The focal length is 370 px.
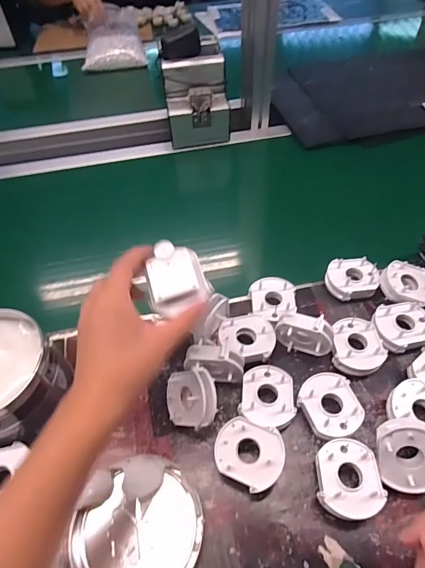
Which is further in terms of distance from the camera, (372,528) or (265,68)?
(265,68)

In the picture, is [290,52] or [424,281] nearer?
[424,281]

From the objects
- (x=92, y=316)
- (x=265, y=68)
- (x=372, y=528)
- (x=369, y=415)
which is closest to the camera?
(x=92, y=316)

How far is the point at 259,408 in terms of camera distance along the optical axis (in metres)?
0.417

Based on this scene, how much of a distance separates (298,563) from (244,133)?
30.41 inches

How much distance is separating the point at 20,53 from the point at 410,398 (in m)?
1.466

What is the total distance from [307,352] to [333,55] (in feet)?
2.990

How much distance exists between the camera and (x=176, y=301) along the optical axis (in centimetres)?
36.3

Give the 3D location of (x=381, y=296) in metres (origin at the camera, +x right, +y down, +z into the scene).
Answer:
(0.237, 0.018, 0.520)

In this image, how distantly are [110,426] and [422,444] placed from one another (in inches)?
11.88

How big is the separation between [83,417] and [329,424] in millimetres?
264

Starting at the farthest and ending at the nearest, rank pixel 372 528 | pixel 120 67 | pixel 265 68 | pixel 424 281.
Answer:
pixel 120 67 > pixel 265 68 > pixel 424 281 > pixel 372 528

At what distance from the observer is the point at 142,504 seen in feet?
1.272

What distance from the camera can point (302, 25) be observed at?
4.114 feet

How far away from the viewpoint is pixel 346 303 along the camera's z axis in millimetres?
525

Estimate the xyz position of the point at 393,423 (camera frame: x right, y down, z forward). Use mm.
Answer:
(188, 145, 385)

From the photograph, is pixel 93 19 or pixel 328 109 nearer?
pixel 328 109

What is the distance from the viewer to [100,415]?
0.952ft

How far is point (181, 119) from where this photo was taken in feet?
2.446

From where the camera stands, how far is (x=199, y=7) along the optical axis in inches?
54.16

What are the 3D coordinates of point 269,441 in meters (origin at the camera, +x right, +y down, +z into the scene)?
(0.059, 0.165, 0.387)

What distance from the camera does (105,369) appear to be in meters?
0.303

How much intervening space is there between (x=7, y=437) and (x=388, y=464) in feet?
1.318
